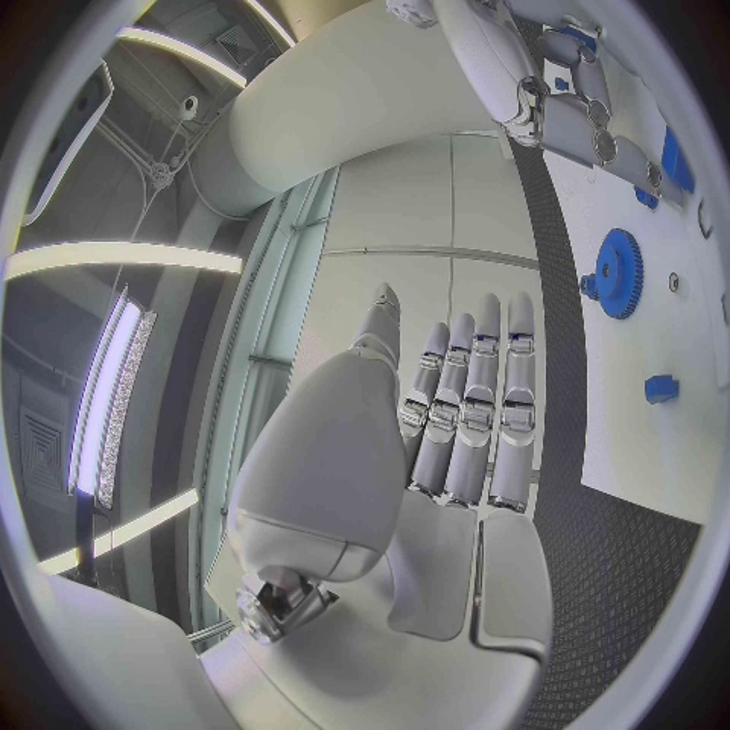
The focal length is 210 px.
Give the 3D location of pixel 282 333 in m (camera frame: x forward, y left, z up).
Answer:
(1.771, 0.784, 0.251)

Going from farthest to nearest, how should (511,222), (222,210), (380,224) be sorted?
1. (222,210)
2. (380,224)
3. (511,222)

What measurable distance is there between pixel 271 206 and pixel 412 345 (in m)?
1.735

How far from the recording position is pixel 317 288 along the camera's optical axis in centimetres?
120.7

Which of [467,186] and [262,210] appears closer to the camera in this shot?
[467,186]

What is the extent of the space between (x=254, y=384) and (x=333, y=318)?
119.2 cm

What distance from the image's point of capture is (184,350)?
1423mm

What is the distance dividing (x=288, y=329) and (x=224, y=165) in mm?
1211

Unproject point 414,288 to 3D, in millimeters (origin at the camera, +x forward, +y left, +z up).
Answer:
(995, -234, 324)

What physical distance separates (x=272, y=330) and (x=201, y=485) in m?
1.367

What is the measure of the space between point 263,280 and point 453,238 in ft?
5.504

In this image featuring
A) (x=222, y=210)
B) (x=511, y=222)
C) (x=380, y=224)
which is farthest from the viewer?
(x=222, y=210)

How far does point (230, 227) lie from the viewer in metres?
1.622

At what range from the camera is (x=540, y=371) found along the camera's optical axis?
70.2 cm

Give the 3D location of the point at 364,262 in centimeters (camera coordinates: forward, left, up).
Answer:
(111.9, 2.2, 48.6)

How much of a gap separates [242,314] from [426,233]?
1.579m

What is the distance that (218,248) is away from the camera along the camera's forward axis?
1566 mm

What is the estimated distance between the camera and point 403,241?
105.0 cm

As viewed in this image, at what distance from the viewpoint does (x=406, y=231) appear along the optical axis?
3.452 ft

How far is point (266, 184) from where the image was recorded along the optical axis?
1280 mm

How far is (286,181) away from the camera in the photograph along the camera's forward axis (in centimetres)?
129.4

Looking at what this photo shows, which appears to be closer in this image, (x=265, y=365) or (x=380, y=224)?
(x=380, y=224)
